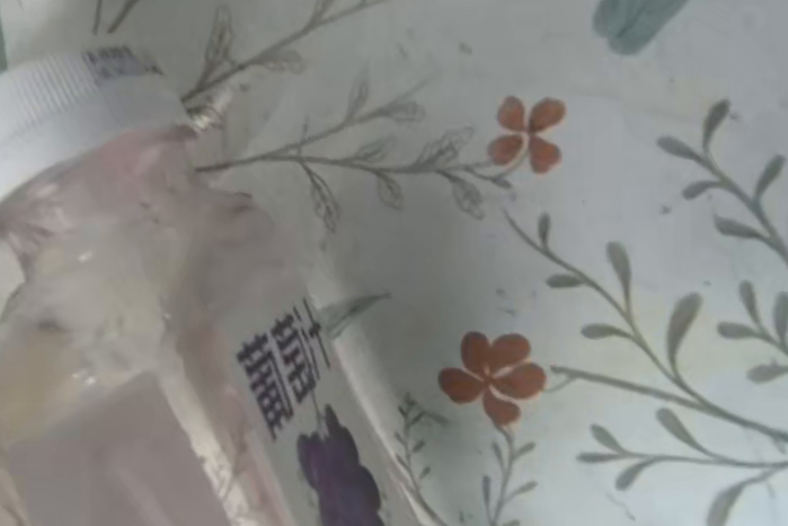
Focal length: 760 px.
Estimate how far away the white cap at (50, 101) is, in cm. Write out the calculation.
True size ≈ 1.6 cm
Edge pixels: (32, 62), (77, 157)
Apparent size = √((77 - 32)² + (157 - 62)²) = 105 px
Depth = focal length × true size / apparent size = 760 × 1.6 / 105 = 11.6 cm
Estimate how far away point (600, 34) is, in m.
0.144
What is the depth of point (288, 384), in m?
0.116
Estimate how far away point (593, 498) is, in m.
0.155
